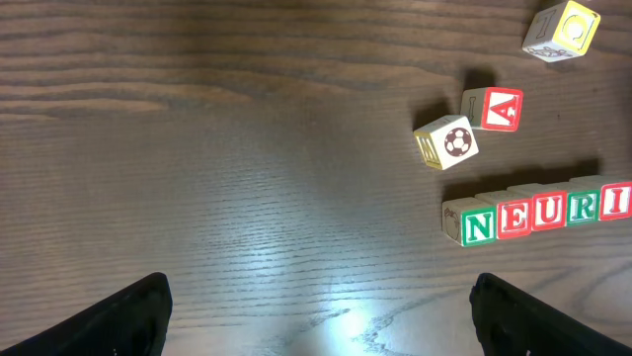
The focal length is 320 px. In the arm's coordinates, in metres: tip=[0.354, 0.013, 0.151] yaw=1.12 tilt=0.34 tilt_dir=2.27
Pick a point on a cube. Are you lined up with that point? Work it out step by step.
Cube: pixel (563, 29)
Going straight down, the gripper lands at: (287, 192)
Offset right in the image ~ 0.195 m
Offset up in the image ~ 0.121 m
Image right, in the arm's axes = (cos(yaw), sin(yaw)) = (cos(1.12), sin(1.12)) = (0.436, 0.900)
Image up, in the arm's axes = (-sin(yaw), cos(yaw)) = (-0.900, 0.436)
Move = offset right * image right + offset up * image up = 0.195 * (0.436, 0.900) + 0.121 * (-0.900, 0.436) = (-0.024, 0.228) m
Target = tip + move = (0.354, 0.013) + (-0.024, 0.228) = (0.330, 0.241) m
Length of the move = sqrt((-0.024)**2 + 0.228**2) = 0.229 m
Lined up (within 0.02 m)? 0.229 >= 0.02, so no
